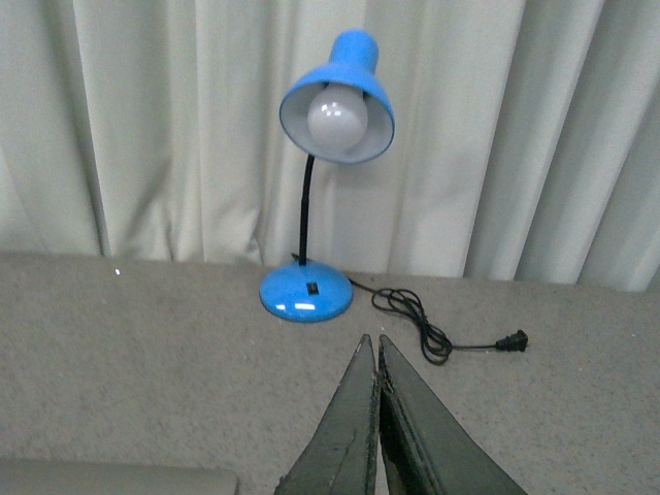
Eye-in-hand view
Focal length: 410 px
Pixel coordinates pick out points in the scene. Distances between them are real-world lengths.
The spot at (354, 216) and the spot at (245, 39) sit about 28.3cm from each other.
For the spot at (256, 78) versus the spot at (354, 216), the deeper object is the spot at (354, 216).
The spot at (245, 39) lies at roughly 51.4cm from the camera.
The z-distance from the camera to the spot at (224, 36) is 50.5cm.
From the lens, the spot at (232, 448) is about 39.0cm away.
